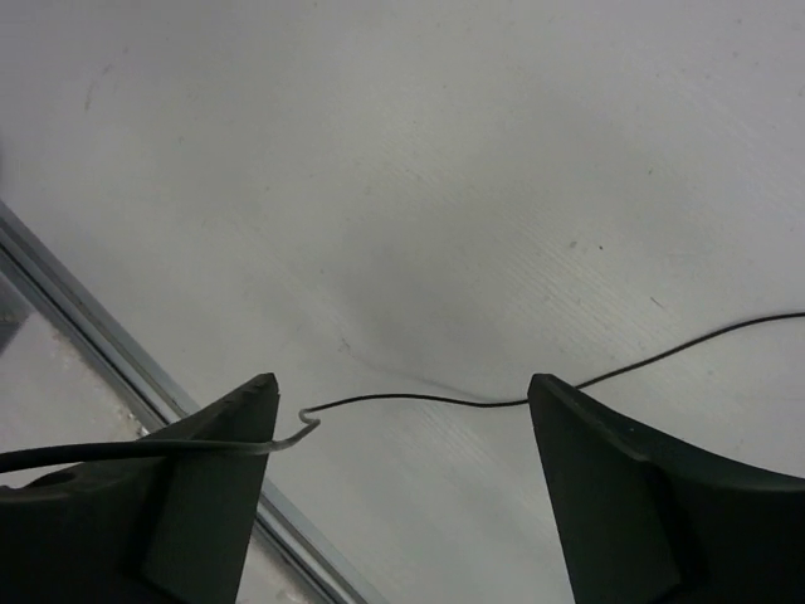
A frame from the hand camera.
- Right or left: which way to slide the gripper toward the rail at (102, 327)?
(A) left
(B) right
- A
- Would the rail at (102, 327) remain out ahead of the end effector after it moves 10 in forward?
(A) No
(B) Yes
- A
